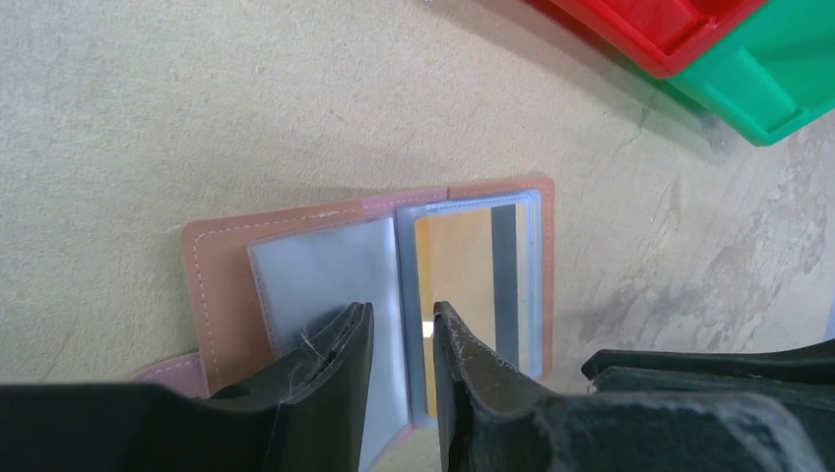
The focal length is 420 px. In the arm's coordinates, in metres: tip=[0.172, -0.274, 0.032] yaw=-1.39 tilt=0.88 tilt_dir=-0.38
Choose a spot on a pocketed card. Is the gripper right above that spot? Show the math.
Pocketed card: pixel (468, 240)
Spot straight below the gripper: (381, 301)
Error right in the image ≈ 0.036 m
Error up in the image ≈ 0.022 m
Image right, in the arm's axes = (cos(yaw), sin(yaw)) = (cos(-1.39), sin(-1.39)) = (0.180, -0.984)
Image up, in the arm's axes = (-sin(yaw), cos(yaw)) = (0.984, 0.180)
Move = error right * image right + error up * image up = 0.036 * (0.180, -0.984) + 0.022 * (0.984, 0.180) = (0.028, -0.031) m
Target = tip + move = (0.172, -0.274) + (0.028, -0.031) = (0.200, -0.305) m
Length of the move = sqrt(0.028^2 + (-0.031)^2) = 0.042 m
Lined up (within 0.02 m)? 0.042 >= 0.02, so no
